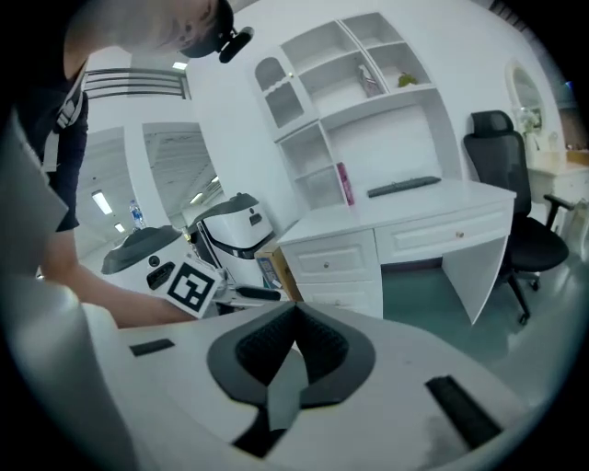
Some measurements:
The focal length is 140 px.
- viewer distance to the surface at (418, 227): 14.5 inches
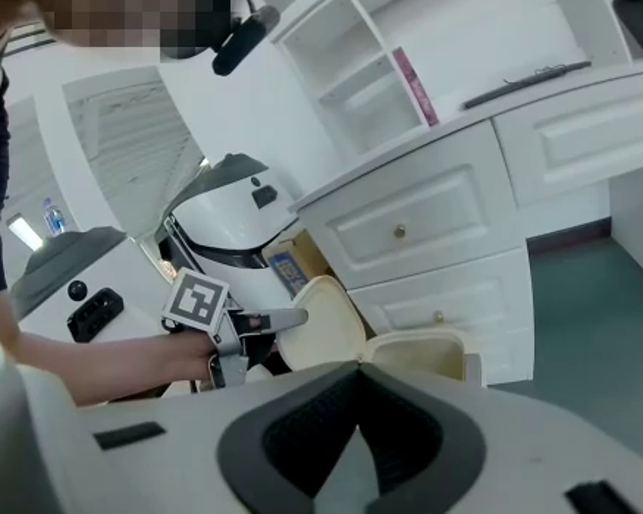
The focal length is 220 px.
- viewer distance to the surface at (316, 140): 41.8 inches
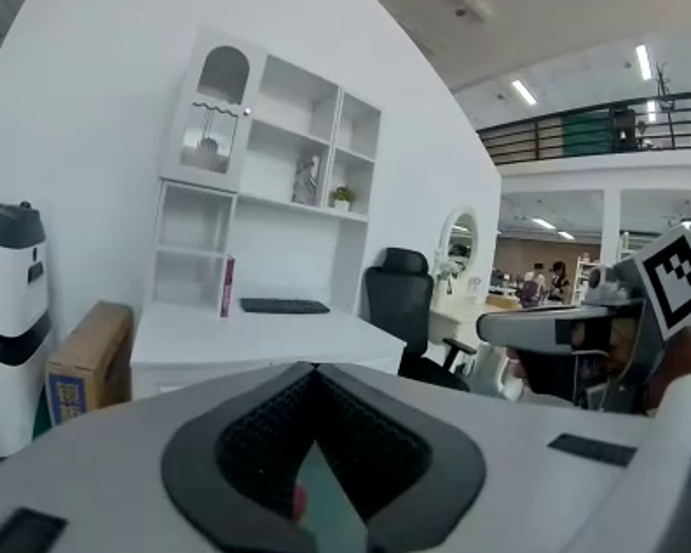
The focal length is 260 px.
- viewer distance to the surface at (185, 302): 42.3 inches
